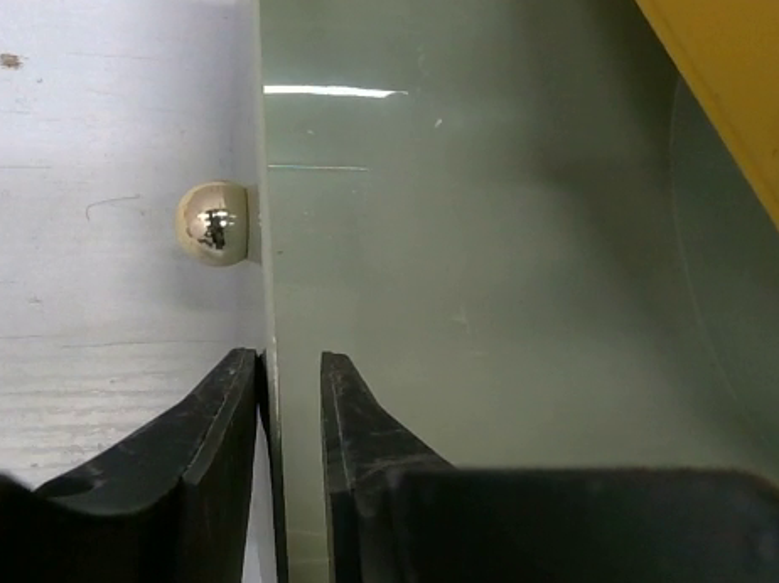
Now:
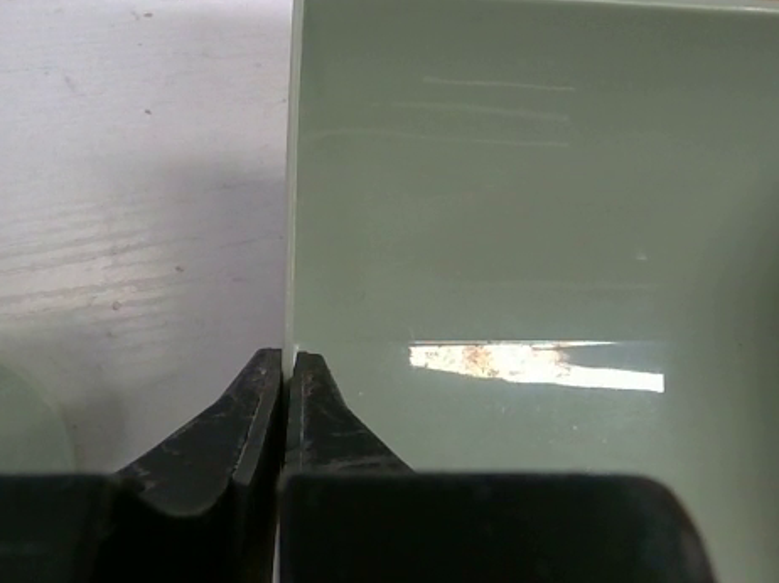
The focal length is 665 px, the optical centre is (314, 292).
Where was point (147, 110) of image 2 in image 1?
out of view
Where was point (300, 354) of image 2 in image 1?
on the gripper
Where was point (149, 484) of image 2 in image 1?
on the gripper
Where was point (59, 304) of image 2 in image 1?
out of view
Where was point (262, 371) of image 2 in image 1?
on the gripper
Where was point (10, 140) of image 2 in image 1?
out of view
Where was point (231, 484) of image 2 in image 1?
on the gripper
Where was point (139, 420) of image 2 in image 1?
out of view
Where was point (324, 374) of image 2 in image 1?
on the gripper
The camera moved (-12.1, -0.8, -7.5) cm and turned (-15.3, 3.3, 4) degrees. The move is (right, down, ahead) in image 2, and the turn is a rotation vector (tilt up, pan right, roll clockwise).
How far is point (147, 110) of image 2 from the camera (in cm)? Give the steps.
In image 1: out of view, so can't triangulate
Depth ≈ 22.7 cm
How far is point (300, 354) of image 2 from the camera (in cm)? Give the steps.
In image 1: it moves with the camera, so can't triangulate
Depth ≈ 14.0 cm
